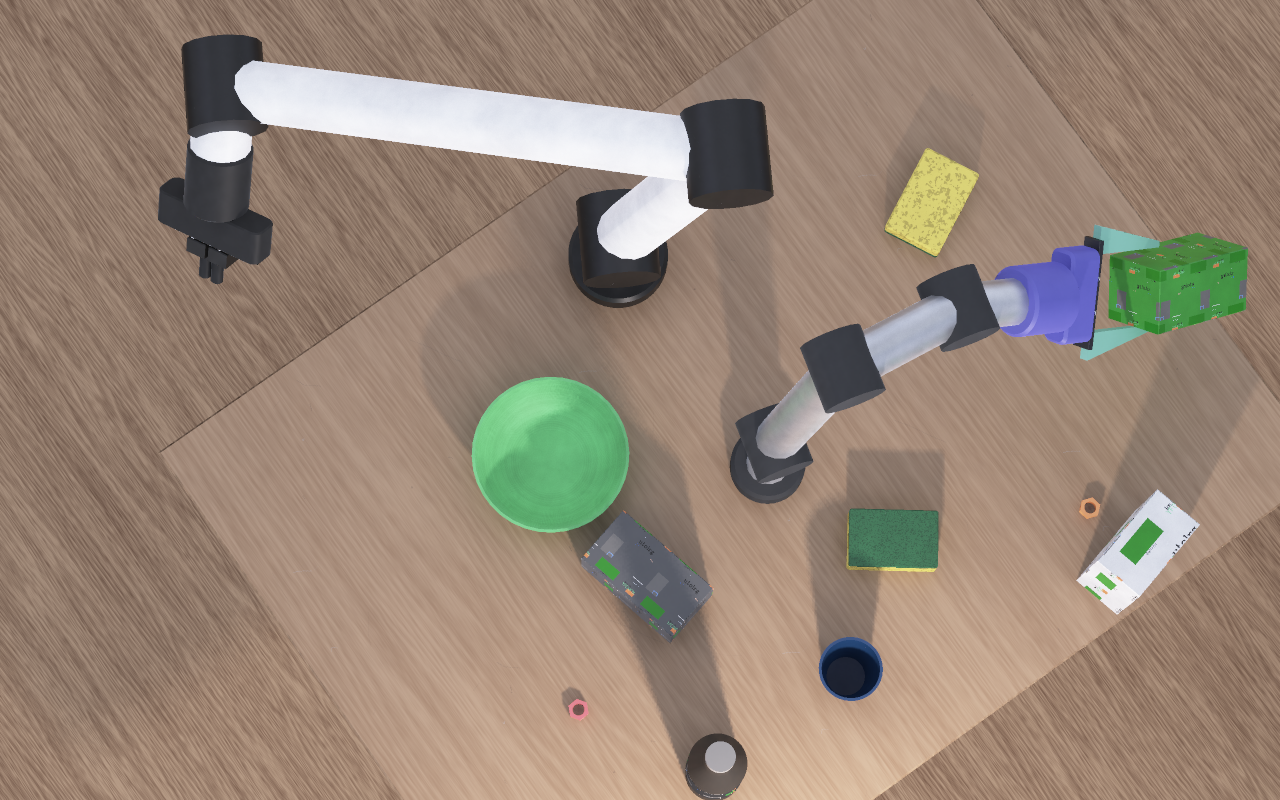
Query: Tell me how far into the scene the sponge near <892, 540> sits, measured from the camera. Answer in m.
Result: 3.84
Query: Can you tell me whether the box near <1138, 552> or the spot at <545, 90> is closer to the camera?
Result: box near <1138, 552>
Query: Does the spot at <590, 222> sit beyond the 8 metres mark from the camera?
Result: No.
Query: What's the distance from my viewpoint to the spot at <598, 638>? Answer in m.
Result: 3.85
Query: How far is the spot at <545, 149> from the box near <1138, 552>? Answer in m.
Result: 0.74
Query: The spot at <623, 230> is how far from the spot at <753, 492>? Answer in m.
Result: 0.33
